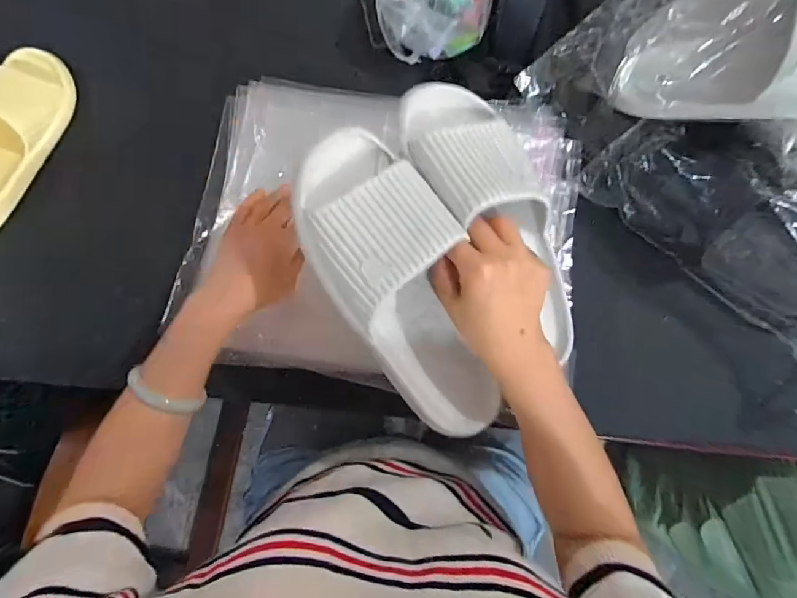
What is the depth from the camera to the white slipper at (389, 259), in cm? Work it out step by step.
Opposite edges: (311, 149), (500, 409)
Real size parallel to the image plane ~ 27.7 cm
Size in the image = sqrt((500 - 311)**2 + (409 - 149)**2) = 321 px
Focal length ~ 450 px
Depth = focal length * real size / size in the image = 450 * 27.7 / 321 = 38.8 cm
